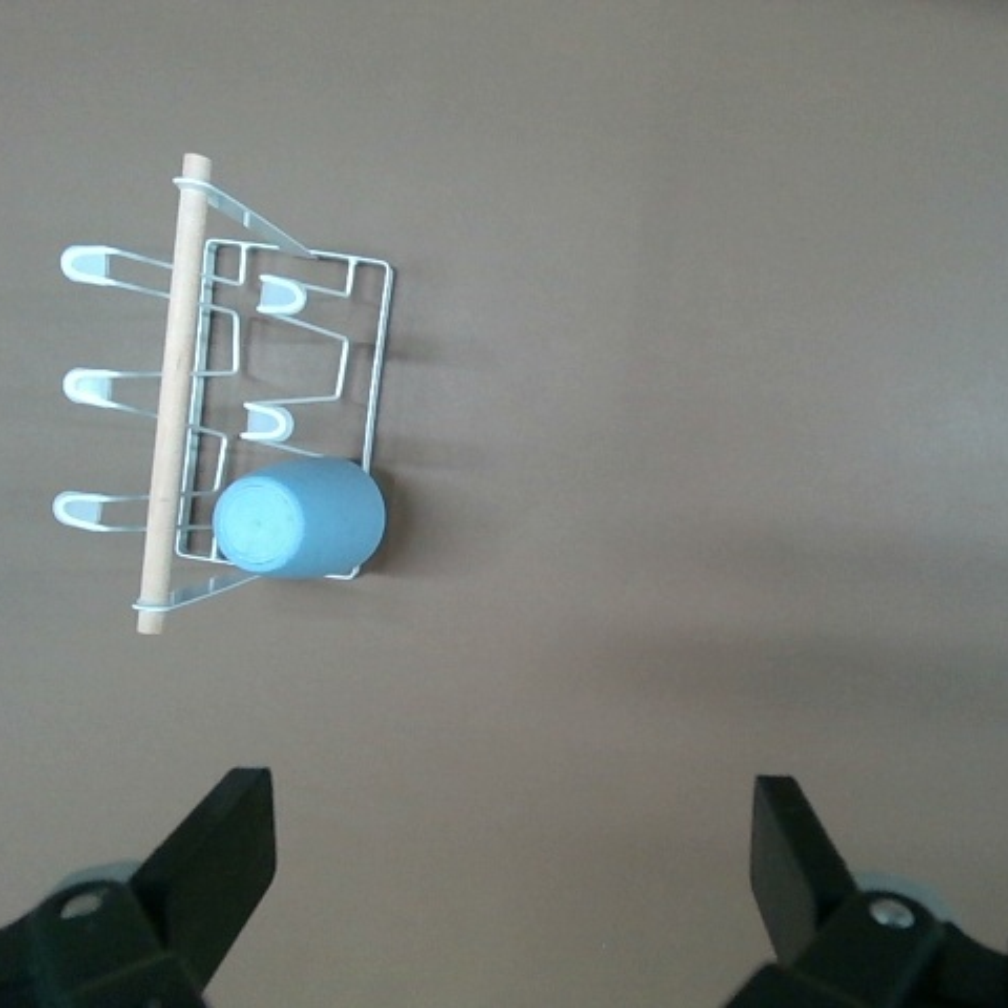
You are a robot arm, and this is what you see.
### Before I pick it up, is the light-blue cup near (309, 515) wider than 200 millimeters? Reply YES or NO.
NO

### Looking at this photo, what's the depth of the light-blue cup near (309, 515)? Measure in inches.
Looks like 17.5 inches.

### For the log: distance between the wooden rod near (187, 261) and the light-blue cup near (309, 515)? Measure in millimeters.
Roughly 144 millimeters in a straight line.

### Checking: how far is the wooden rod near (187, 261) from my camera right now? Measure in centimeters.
41.3 centimeters or so.

